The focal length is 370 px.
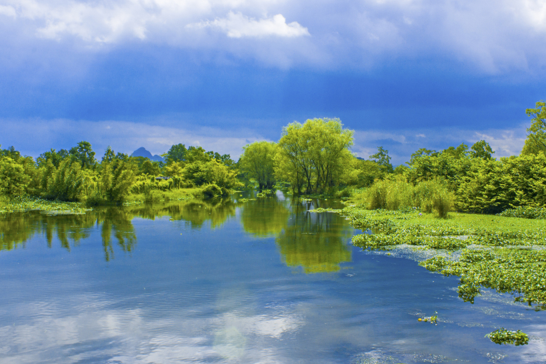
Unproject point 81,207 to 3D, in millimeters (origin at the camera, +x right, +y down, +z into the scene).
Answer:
(-15445, 2054, 29802)

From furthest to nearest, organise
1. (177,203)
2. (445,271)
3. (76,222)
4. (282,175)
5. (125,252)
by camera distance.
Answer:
1. (282,175)
2. (177,203)
3. (76,222)
4. (125,252)
5. (445,271)

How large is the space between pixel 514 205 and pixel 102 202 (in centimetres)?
3074

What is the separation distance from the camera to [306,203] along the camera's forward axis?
4012 cm

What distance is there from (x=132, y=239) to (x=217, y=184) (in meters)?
35.5

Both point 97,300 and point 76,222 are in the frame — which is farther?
point 76,222

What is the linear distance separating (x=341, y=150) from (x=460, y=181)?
23519 millimetres

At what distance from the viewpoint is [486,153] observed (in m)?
40.9

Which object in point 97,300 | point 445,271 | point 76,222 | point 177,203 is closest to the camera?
point 97,300

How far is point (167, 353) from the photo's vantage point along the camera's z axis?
6.04 m

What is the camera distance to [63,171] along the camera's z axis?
109 ft

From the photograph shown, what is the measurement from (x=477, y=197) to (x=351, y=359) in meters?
20.2

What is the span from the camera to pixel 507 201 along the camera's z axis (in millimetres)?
21115

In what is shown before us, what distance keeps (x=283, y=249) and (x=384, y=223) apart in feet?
22.1

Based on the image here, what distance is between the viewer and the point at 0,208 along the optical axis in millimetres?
25760

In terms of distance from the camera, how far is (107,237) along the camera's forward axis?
1695cm

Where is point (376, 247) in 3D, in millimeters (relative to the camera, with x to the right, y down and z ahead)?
(3822, 2424, 14092)

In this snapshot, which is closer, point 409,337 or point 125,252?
point 409,337

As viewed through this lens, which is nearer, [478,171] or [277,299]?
[277,299]

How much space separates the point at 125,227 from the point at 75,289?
37.7ft

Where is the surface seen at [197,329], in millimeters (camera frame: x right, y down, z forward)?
(-1373, 2664, 6887)

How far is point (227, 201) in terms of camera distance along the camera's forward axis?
43.7m

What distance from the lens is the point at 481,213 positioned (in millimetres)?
22320
